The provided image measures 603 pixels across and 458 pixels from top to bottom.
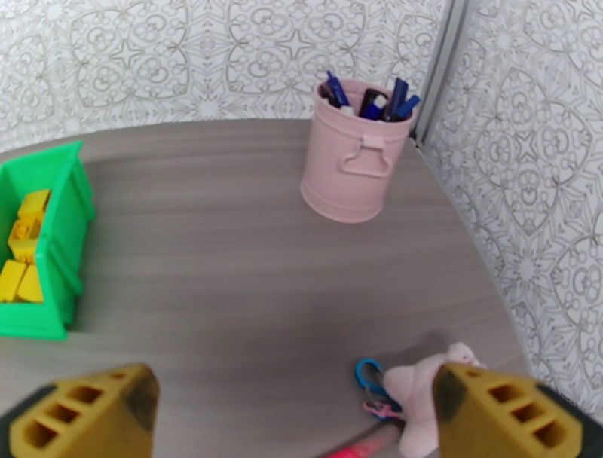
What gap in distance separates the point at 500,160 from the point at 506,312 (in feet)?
0.683

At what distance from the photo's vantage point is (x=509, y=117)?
12.61 inches

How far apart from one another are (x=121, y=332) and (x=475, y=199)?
45.8 centimetres

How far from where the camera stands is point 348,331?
238 millimetres

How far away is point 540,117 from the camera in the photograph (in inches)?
10.60

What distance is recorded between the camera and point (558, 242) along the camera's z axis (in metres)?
0.258

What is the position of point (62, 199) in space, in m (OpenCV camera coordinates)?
(-0.196, -0.027, 0.203)

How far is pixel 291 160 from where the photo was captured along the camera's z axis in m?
0.374

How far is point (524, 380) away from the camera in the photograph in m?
0.064

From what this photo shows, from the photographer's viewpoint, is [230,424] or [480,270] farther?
[480,270]

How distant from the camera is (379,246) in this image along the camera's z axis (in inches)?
11.85

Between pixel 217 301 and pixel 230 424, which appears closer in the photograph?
pixel 230 424

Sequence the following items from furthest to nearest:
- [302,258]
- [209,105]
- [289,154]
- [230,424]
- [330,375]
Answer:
[209,105]
[289,154]
[302,258]
[330,375]
[230,424]

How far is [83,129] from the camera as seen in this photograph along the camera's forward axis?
408 millimetres

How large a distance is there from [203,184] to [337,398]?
0.251 meters

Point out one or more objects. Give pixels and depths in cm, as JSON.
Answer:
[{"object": "green bin", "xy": [61, 248], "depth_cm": 18.9}, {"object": "blue clip", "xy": [371, 372], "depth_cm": 21.4}]

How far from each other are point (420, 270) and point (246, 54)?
1.175 ft

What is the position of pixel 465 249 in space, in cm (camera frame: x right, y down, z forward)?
(18.2, 1.9, 31.1)
